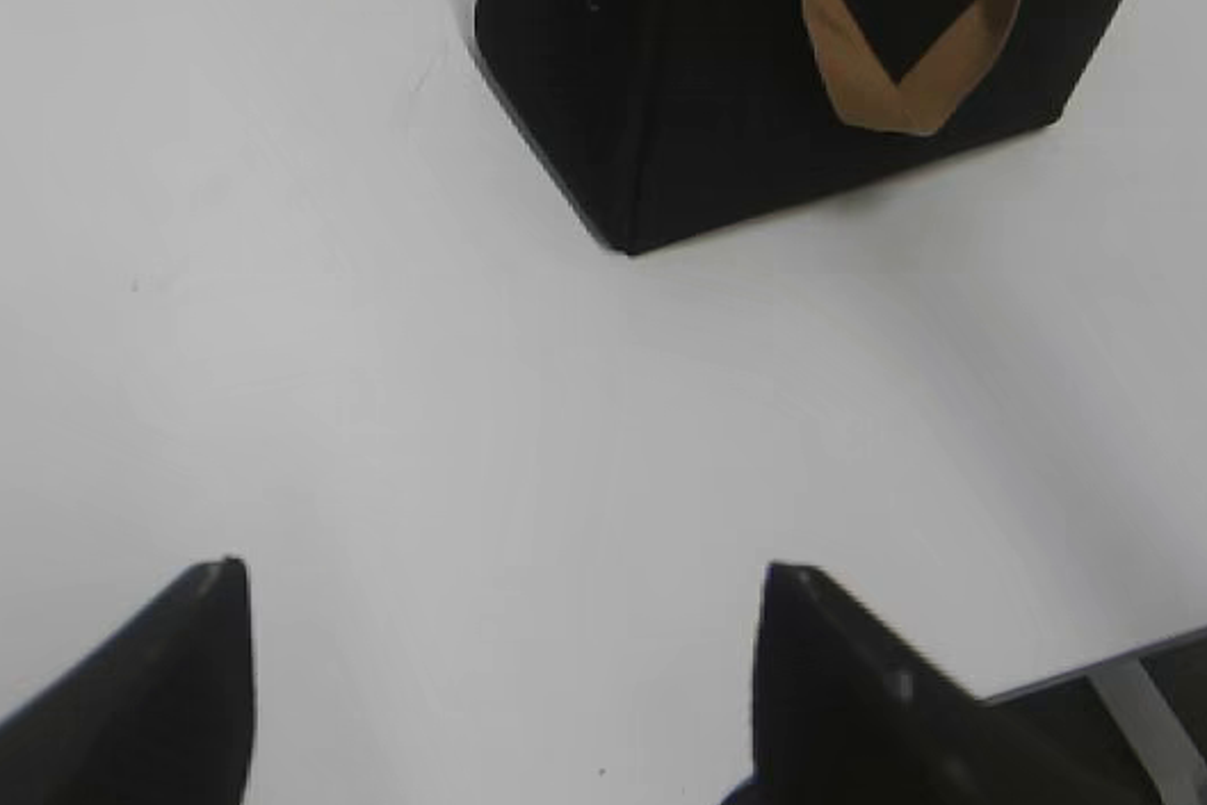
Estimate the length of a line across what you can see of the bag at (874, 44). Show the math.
True span ~ 27.3 cm
Endpoints: (478, 44), (1096, 44)
Span in pixels = 1096 - 478 = 618 px
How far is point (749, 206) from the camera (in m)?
0.476
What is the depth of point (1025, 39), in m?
0.476
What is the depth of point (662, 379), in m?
0.431
